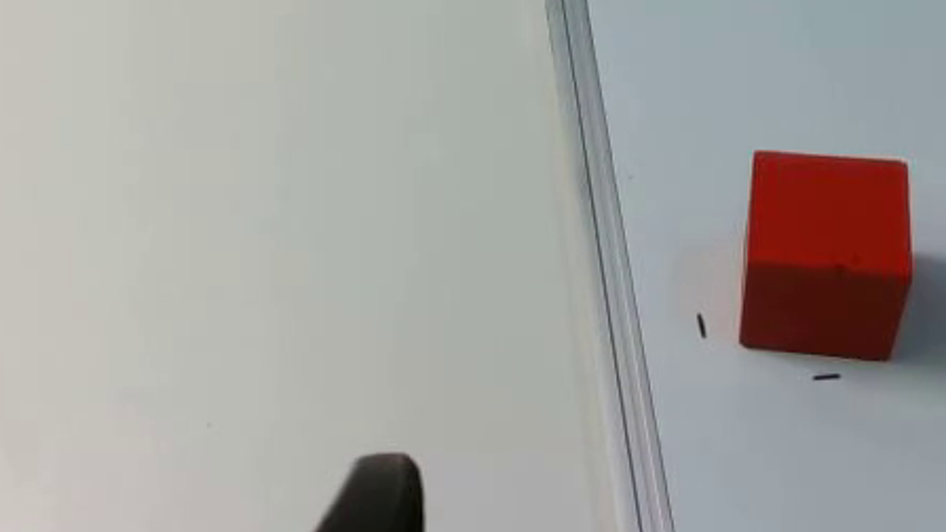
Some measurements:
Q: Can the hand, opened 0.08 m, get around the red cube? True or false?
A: True
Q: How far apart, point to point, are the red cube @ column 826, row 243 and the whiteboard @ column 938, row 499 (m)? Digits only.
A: 0.087
